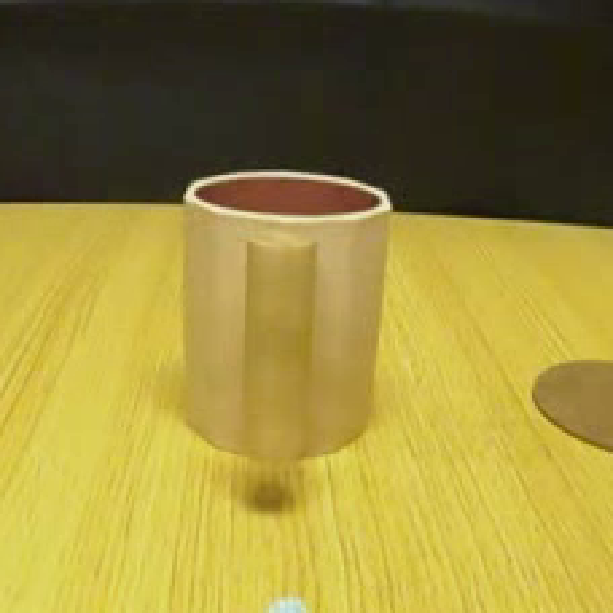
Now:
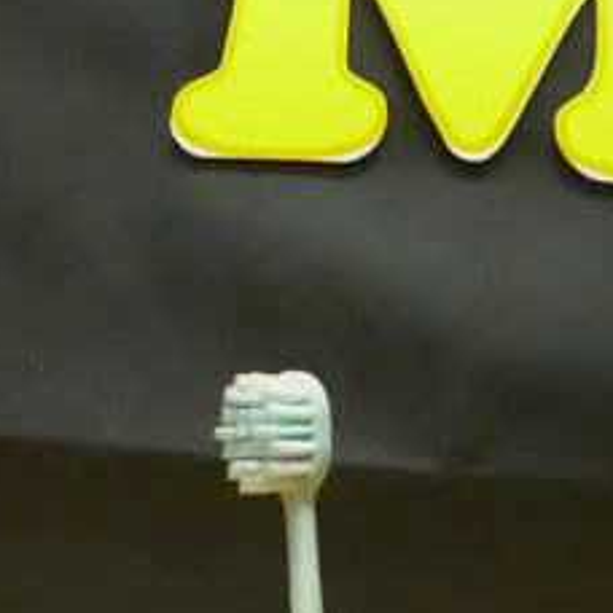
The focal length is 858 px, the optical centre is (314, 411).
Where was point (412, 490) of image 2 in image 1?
[353, 18]
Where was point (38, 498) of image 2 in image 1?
[94, 53]
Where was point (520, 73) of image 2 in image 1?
out of view
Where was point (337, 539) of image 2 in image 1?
[301, 70]
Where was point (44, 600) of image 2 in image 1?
[95, 127]
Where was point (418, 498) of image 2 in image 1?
[357, 24]
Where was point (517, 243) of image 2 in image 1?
out of view
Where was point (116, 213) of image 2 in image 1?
out of view
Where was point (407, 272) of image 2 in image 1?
out of view
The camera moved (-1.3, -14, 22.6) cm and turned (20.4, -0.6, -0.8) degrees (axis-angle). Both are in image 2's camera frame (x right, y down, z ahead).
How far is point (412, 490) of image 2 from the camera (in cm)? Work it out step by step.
In image 1: (353, 18)
Lens distortion: too large to triangulate
Estimated depth: about 44.0 cm
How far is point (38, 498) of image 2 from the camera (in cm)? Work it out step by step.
In image 1: (94, 53)
Lens distortion: too large to triangulate
Estimated depth: about 43.9 cm
